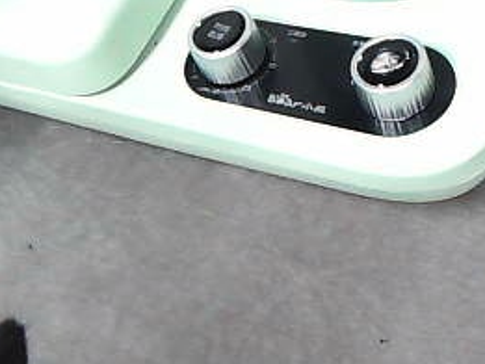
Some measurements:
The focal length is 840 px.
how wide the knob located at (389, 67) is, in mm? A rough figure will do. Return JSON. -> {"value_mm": 34}
